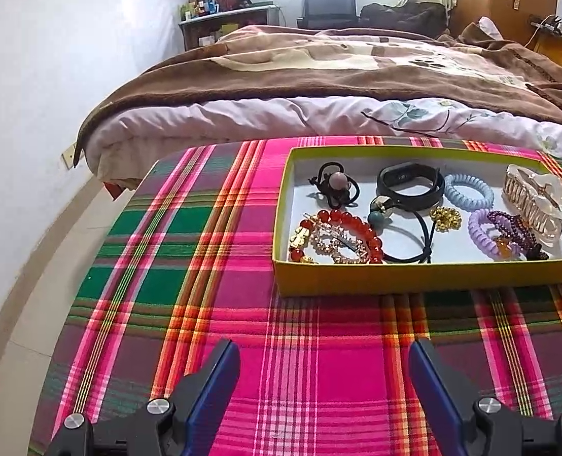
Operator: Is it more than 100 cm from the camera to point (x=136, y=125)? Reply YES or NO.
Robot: NO.
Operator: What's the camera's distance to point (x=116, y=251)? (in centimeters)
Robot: 26.7
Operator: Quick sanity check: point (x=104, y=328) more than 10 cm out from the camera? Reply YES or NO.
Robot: YES.
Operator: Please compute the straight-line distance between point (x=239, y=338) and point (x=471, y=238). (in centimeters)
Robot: 19.6
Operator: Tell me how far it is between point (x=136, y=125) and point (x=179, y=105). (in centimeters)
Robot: 10.9
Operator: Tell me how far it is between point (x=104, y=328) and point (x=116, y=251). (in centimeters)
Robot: 8.6
